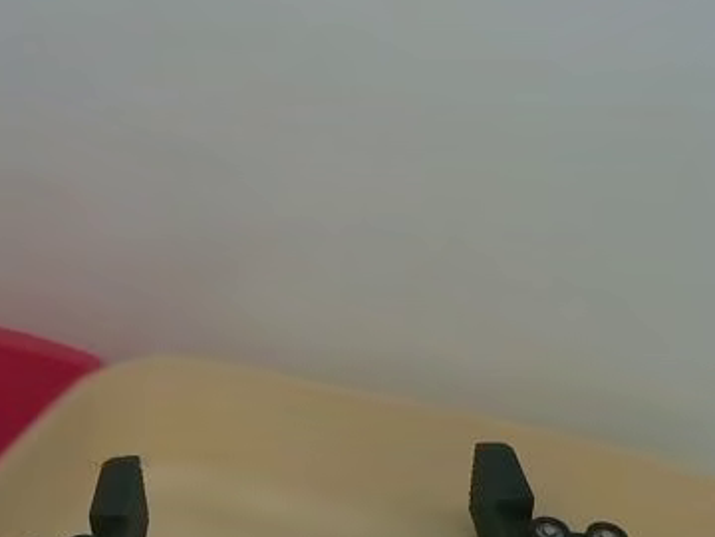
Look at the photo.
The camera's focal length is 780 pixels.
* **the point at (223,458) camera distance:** 16.2 inches
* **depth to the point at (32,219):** 17.6 inches
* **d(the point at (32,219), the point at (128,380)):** 5.1 inches
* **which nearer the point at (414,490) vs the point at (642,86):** the point at (642,86)
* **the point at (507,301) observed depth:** 16.0 inches
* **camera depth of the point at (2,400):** 16.1 inches
